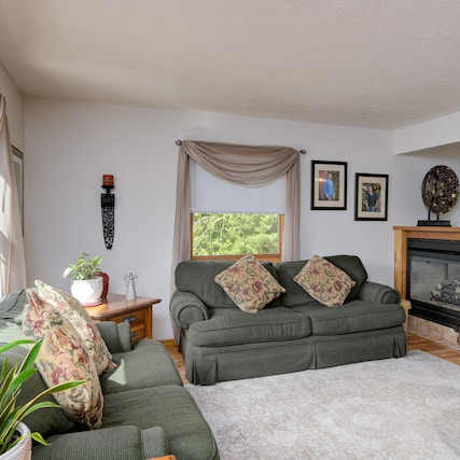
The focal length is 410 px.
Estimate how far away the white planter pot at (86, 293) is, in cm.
328.7
